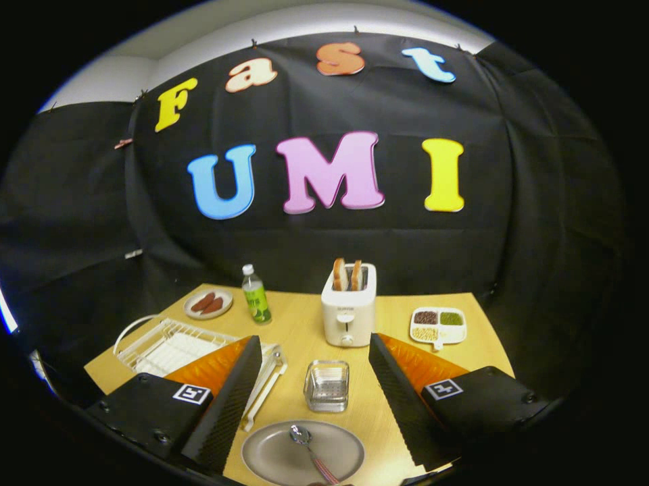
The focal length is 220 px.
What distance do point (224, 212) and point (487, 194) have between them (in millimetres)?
1005

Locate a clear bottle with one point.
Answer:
[256, 294]

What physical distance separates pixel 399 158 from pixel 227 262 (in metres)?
0.791

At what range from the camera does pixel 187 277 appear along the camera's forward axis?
928mm

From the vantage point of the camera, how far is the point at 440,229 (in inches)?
27.72

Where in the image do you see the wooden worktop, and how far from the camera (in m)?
(296,324), 0.608 m

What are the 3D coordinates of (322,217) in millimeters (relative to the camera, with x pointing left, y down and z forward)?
(5, -98, 743)

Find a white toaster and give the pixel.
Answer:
(349, 306)

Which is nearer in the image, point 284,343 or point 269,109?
point 284,343

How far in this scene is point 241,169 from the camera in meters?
0.729

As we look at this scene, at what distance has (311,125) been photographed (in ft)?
2.153

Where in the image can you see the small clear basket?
(326, 385)

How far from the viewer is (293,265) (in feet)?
2.653

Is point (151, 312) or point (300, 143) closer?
point (300, 143)

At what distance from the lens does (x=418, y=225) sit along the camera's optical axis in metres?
0.711

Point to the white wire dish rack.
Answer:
(168,345)

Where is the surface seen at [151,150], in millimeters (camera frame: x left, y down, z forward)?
(862, -552, 759)

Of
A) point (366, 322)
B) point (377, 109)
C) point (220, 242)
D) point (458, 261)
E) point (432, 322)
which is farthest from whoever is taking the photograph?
point (220, 242)

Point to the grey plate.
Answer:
(303, 453)

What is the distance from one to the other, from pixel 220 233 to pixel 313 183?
16.92 inches

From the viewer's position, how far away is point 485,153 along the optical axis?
23.55 inches

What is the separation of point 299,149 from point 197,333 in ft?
2.462

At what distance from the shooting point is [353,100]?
2.011 ft
